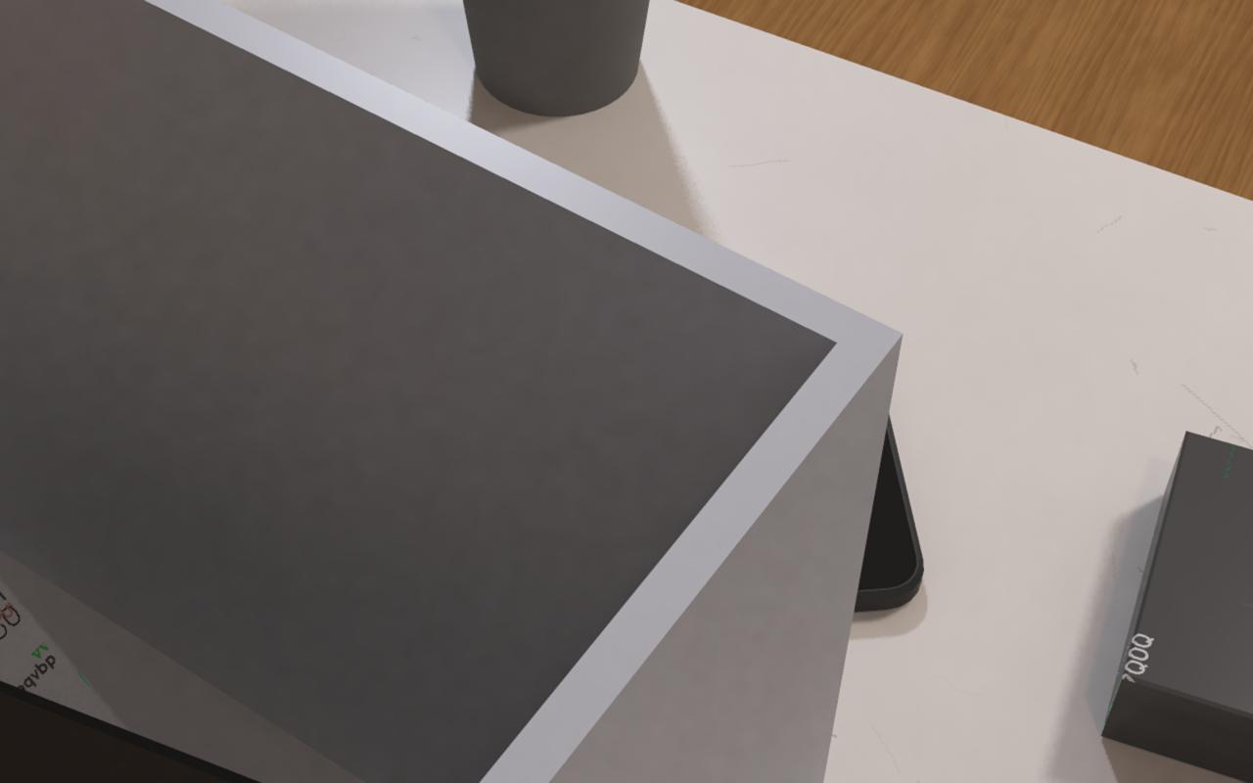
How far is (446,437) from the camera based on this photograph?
35.4 cm

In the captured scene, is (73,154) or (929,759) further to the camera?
(929,759)

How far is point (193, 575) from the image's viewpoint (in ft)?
1.500

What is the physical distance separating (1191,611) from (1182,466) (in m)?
0.043

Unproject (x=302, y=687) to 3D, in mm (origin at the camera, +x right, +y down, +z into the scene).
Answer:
(-71, 65, 463)

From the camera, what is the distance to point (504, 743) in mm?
421

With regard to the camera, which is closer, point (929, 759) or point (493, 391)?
point (493, 391)

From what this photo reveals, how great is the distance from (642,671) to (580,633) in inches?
4.97

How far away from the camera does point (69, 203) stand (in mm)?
377

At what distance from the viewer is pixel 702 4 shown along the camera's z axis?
170.9cm

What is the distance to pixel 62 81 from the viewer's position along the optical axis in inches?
13.79

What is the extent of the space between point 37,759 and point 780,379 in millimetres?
135

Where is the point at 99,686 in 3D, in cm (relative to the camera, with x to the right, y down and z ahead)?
(-12.4, 6.9, 49.4)

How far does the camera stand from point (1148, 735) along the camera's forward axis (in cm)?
48.5

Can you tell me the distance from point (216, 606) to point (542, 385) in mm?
163

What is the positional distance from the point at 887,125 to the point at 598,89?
8.7 cm

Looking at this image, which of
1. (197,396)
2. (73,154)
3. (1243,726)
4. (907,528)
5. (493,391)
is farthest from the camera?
(907,528)

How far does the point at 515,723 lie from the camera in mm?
412

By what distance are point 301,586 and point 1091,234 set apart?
10.84 inches

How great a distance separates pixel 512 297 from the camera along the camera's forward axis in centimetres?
31.5

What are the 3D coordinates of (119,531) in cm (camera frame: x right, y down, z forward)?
(-11.2, 3.1, 46.5)

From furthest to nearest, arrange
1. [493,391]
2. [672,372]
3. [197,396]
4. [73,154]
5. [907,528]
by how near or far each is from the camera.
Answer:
[907,528] → [197,396] → [73,154] → [493,391] → [672,372]

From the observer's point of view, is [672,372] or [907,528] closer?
[672,372]
